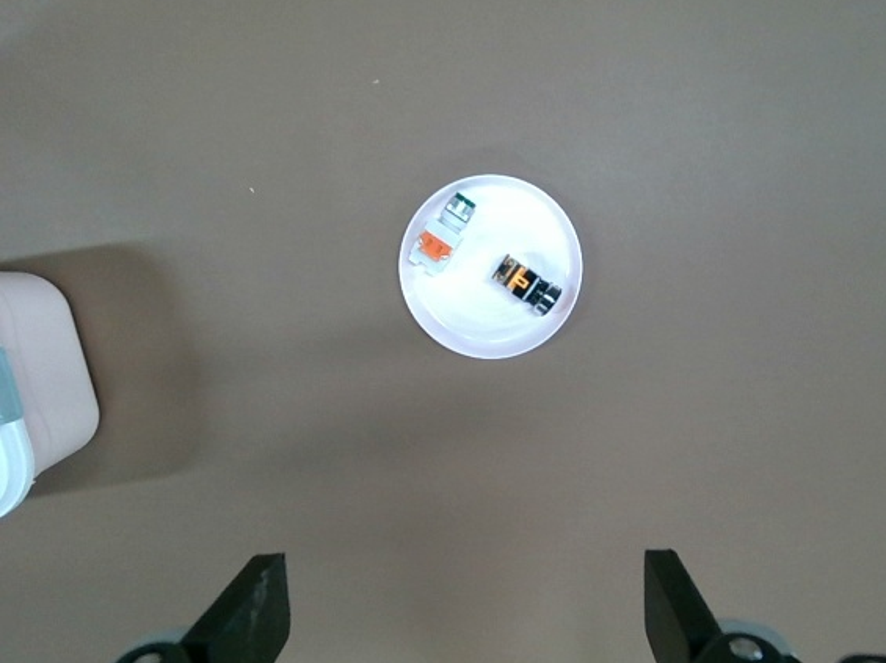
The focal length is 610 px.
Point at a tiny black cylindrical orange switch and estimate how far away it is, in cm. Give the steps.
Position in the image: (522, 279)
Opposite edges: (499, 268), (554, 304)
Span in the image = √((554 - 499)² + (304 - 268)²) = 66 px
Real span ≈ 6.7 cm
Depth = focal length · real span / span in the image = 610 · 6.7 / 66 = 61.9 cm
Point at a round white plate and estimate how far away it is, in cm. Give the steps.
Position in the image: (471, 328)
Opposite edges: (490, 174), (490, 359)
Span in the image = 359 - 174 = 185 px
Real span ≈ 18.7 cm
Depth = focal length · real span / span in the image = 610 · 18.7 / 185 = 61.7 cm
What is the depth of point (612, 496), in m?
0.67
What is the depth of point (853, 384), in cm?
64.3
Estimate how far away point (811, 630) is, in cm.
69.2
